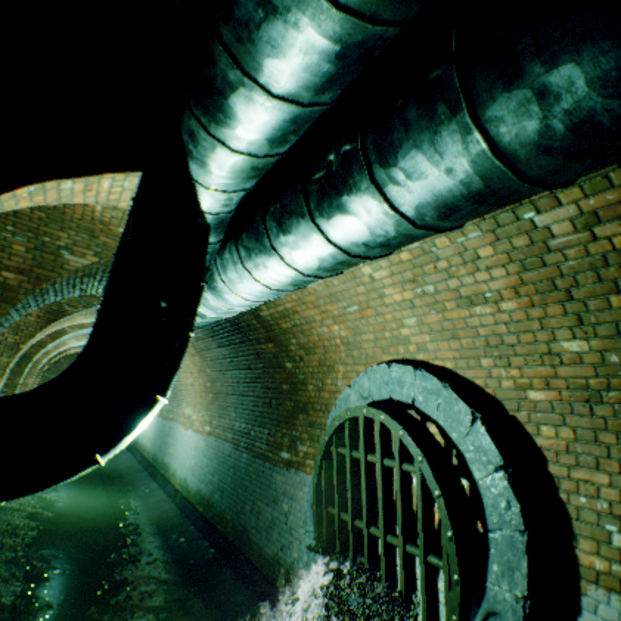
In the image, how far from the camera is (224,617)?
6.59m

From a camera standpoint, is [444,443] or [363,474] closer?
[444,443]

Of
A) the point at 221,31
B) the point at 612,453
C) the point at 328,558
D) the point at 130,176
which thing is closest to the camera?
the point at 221,31

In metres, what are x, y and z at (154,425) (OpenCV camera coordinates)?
(-6.05, 4.58, 19.08)

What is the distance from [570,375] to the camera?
126 inches

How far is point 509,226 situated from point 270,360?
5679 millimetres

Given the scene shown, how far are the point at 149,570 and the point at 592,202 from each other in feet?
29.1

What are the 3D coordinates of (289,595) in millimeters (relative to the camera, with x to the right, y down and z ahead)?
(-261, 3939, 6410)

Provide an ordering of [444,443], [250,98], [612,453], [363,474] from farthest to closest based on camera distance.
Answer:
1. [363,474]
2. [444,443]
3. [612,453]
4. [250,98]

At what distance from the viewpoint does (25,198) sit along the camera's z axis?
3491 mm

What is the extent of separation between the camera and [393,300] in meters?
4.59

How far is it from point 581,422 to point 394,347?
6.89 feet

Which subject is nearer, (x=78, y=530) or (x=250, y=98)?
(x=250, y=98)

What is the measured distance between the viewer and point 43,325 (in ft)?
36.0

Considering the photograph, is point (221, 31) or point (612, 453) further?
point (612, 453)

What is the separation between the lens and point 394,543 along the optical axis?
4278mm

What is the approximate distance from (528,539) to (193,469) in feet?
34.5

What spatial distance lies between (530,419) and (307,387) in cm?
401

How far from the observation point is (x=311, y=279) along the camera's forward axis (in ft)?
9.26

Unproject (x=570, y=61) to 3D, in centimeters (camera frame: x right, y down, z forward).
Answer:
(59, -56, 104)

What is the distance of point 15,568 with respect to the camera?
7572 mm

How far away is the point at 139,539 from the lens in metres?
10.0

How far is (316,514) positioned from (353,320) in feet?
7.71
